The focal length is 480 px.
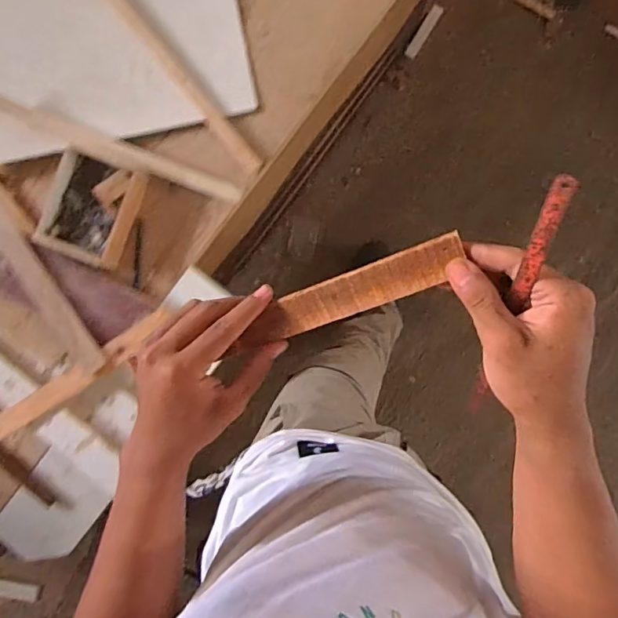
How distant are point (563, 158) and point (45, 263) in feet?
4.521

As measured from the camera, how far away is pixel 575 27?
4.420 ft

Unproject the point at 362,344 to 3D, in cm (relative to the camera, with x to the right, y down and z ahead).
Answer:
(9.9, 6.6, 89.5)

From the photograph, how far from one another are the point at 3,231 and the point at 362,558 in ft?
2.004

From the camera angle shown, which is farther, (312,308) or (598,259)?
(598,259)

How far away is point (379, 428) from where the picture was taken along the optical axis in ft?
2.134

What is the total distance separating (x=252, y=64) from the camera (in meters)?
0.673

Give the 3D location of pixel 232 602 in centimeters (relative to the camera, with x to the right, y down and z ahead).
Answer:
(-4.9, 19.0, 31.3)

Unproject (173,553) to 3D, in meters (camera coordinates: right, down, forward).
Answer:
(-0.115, 0.208, 0.411)

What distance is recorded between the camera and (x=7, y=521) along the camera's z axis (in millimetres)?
719

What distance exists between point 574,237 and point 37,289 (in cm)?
141.9

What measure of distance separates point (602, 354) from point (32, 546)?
143.3 cm

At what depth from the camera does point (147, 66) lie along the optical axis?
67.1 centimetres

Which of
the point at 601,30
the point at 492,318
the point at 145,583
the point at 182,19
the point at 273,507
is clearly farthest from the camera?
the point at 601,30

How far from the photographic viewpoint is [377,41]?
48.37 inches

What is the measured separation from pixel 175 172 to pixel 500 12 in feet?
3.972

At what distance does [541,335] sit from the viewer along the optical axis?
306 mm

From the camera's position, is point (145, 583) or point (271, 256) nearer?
point (145, 583)

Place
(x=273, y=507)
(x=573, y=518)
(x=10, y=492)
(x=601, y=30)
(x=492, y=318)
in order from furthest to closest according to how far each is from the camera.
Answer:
(x=601, y=30) → (x=10, y=492) → (x=273, y=507) → (x=573, y=518) → (x=492, y=318)

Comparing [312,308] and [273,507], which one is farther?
[273,507]

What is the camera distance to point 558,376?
0.310 m

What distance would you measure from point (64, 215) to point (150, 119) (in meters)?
0.181

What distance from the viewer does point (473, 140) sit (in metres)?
1.436
